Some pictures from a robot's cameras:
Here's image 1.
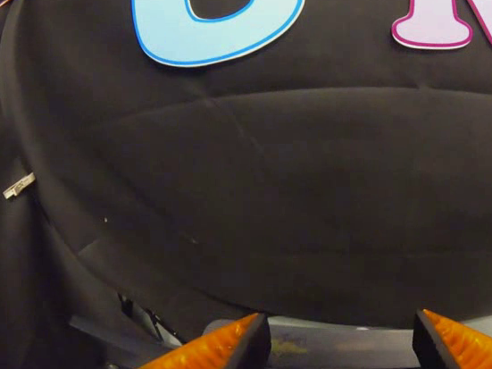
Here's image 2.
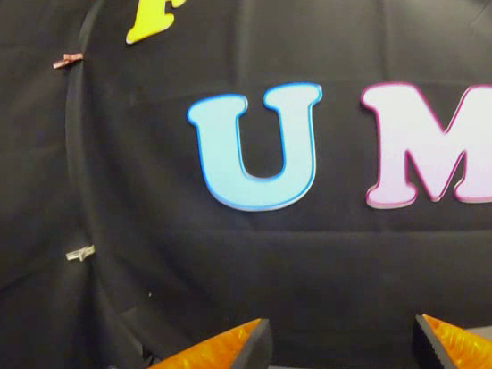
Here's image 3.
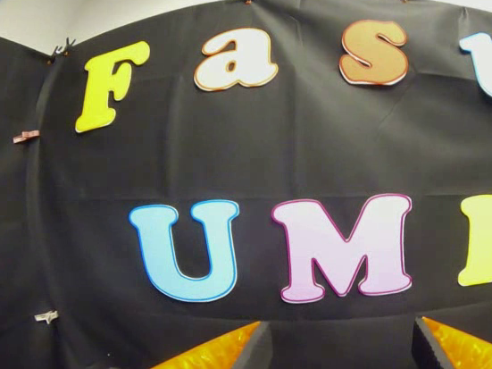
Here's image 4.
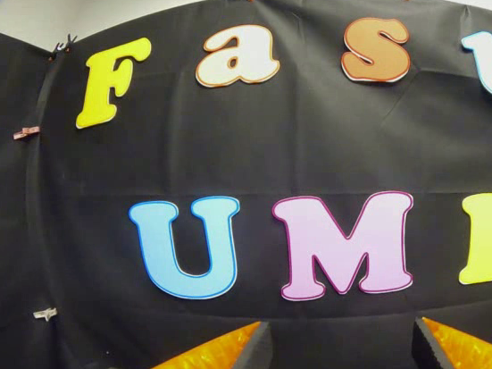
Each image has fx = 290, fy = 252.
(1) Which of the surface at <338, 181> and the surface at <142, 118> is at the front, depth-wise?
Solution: The surface at <338, 181> is nearer the lens.
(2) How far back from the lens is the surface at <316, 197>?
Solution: Depth: 70.7 cm.
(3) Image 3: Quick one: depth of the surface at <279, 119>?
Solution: About 74.6 cm.
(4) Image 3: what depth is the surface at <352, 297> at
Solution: 66.9 cm or so.
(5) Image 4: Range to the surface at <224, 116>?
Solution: It's 77.4 cm away.
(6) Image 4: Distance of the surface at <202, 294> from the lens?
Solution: I'd say 74.9 cm.
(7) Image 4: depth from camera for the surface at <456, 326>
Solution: Around 59.1 cm.
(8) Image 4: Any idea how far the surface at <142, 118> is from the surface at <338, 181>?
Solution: Straight line: 60.6 cm.
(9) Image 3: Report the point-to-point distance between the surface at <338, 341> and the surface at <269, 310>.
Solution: 21.8 cm or so.
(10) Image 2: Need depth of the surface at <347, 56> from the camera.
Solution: It's roughly 56.2 cm from the lens.
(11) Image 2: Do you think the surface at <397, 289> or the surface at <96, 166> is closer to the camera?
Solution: The surface at <397, 289> is in front.
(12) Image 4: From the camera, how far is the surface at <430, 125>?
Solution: About 66.0 cm from the camera.
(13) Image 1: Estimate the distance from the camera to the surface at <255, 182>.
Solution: It's about 49.4 cm away.
